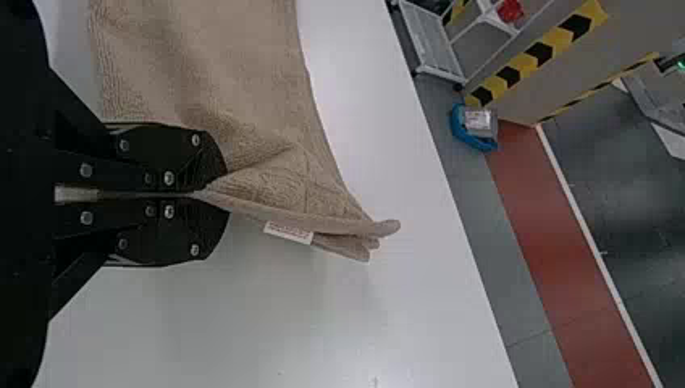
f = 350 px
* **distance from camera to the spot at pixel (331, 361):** 0.25 m
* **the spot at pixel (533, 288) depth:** 1.81 m
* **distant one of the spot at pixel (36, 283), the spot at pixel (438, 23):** the spot at pixel (438, 23)
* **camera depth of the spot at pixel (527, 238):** 1.97 m
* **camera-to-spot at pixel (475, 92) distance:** 2.16 m
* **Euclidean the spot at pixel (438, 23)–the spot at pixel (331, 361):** 2.47 m
